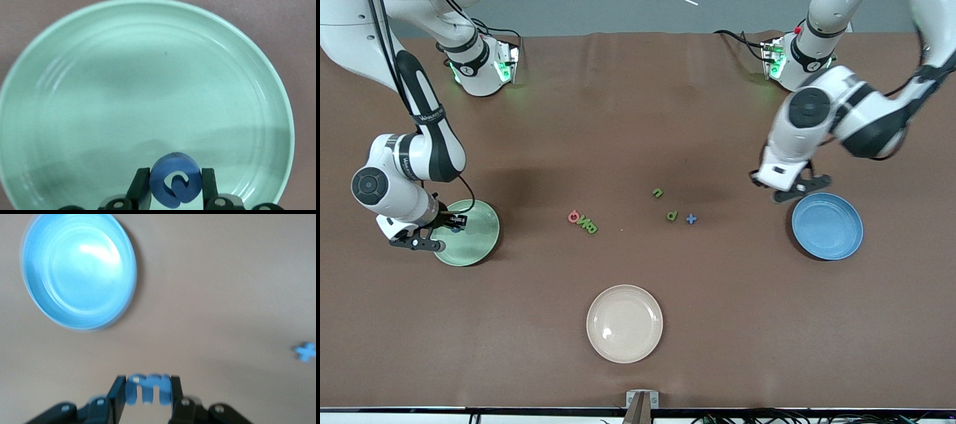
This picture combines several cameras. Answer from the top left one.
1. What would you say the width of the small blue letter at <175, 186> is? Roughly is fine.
About 3 cm.
